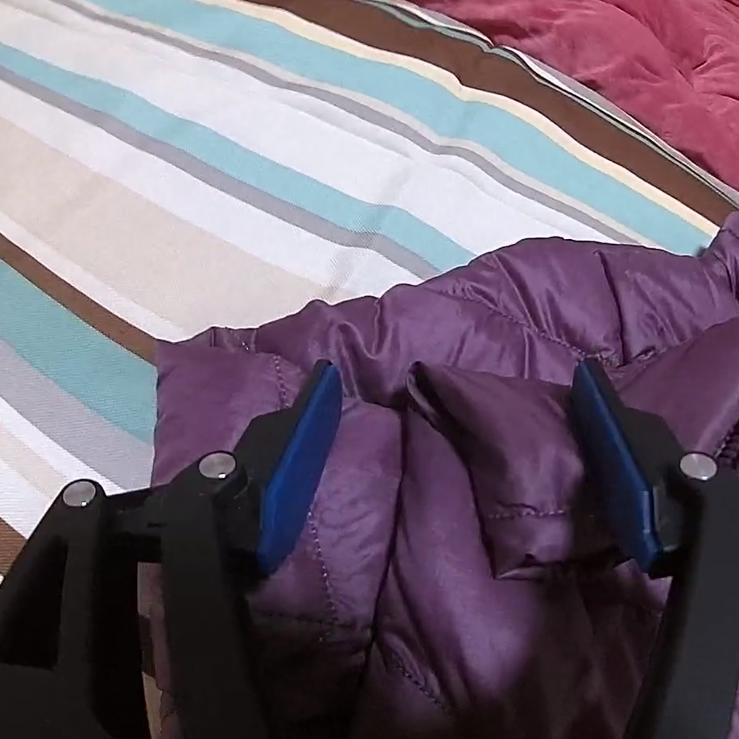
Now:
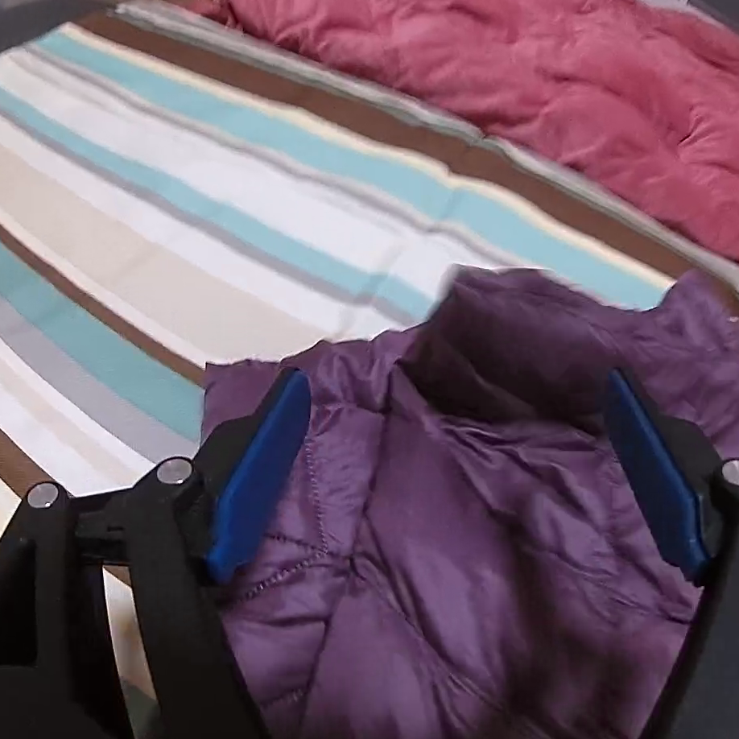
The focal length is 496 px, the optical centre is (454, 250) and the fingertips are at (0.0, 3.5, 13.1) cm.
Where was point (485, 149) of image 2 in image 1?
[500, 57]
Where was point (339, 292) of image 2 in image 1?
[331, 231]
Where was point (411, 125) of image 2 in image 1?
[416, 28]
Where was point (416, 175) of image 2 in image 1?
[422, 84]
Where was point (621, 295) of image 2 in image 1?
[661, 236]
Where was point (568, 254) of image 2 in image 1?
[599, 184]
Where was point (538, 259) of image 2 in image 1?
[566, 189]
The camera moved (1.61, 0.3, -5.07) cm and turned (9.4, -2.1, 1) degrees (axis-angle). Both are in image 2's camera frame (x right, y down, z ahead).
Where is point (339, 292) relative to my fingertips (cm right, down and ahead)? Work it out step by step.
In image 1: (331, 231)
Lens distortion: too large to triangulate
Depth ≈ 24.4 cm
Right of the camera = (x - centre x) * depth / focal length = (339 - 454) * 24.4 / 496 = -5.7 cm
Down from the camera = (y - centre y) * depth / focal length = (292 - 250) * 24.4 / 496 = 2.1 cm
From the fingertips = (right, down, depth) - fingertips = (-5.7, 2.1, 24.4) - (0.0, 3.5, 13.1) = (-5.7, -1.4, 11.3) cm
Would the fingertips close on that exact spot? no
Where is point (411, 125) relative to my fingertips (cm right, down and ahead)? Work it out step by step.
In image 1: (416, 28)
Lens distortion: too large to triangulate
Depth ≈ 36.3 cm
Right of the camera ≈ -3.2 cm
Down from the camera ≈ -9.4 cm
From the fingertips = (right, down, depth) - fingertips = (-3.2, -9.4, 36.3) - (0.0, 3.5, 13.1) = (-3.2, -12.9, 23.2) cm
Would the fingertips close on that exact spot? no
